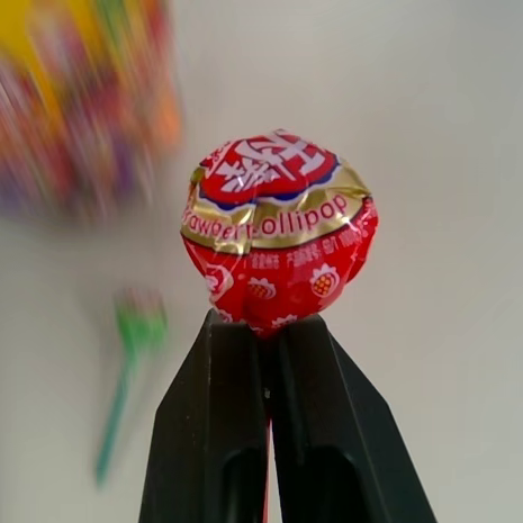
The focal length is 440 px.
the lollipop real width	32 mm
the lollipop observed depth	72 mm
